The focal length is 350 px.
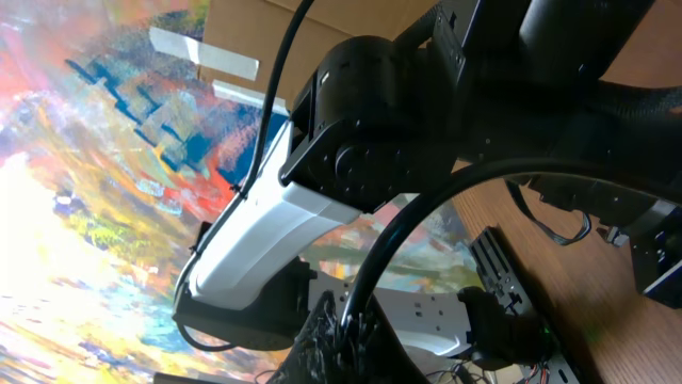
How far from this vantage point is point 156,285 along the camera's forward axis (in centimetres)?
122.6

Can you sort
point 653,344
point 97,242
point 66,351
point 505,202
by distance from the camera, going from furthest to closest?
point 66,351
point 97,242
point 505,202
point 653,344

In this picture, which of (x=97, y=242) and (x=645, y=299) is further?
(x=97, y=242)

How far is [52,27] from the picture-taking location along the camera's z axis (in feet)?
2.303

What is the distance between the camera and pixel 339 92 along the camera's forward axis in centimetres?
16.3

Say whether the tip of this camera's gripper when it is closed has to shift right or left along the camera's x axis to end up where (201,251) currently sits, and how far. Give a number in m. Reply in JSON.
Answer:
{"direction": "left", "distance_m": 0.107}

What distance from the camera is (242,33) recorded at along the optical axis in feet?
2.394

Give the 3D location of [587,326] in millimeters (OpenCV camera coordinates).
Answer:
(316, 172, 432)

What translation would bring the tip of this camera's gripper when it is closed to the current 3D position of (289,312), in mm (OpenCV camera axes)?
(-43, 74, 214)

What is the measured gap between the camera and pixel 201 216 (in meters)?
1.046

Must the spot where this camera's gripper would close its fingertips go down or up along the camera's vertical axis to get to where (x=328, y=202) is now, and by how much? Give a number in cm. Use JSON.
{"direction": "up", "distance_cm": 2.9}

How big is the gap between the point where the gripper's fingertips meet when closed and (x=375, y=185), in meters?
0.077

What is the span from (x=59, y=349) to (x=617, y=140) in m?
1.931

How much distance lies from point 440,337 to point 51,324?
1571 millimetres

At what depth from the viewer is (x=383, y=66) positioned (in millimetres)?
170

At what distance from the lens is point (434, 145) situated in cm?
15.4

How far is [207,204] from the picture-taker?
3.341 feet

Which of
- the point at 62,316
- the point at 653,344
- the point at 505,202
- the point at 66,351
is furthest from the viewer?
the point at 66,351

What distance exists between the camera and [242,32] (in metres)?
0.728

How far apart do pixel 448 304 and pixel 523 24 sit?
362 millimetres

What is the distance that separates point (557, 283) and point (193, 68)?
80.6 cm

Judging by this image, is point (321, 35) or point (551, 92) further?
point (321, 35)

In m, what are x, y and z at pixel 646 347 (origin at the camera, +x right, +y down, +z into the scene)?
(0.335, 0.170, 0.372)

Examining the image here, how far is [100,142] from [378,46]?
3.054ft

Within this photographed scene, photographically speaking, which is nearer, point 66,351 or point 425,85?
point 425,85

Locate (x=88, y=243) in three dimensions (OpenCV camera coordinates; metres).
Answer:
(-0.786, 0.167, 1.081)

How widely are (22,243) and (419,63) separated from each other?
1.365 metres
